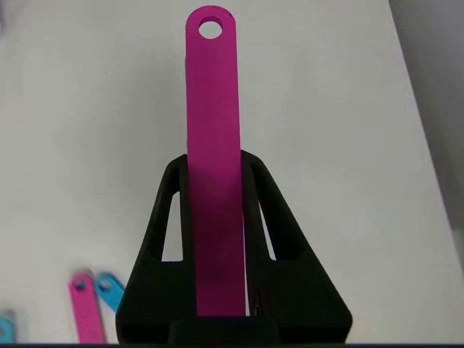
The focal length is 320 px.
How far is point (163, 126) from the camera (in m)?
0.305
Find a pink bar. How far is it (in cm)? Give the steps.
Position in the image: (213, 122)
Endpoints: (188, 162), (240, 160)
Size in the image = √((240 - 188)² + (162 - 160)²) = 52 px
Physical size ≈ 2.0 cm
Depth = focal length · physical size / size in the image = 320 · 2.0 / 52 = 12.3 cm
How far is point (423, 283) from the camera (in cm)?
32.8
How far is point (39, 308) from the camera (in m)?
0.269
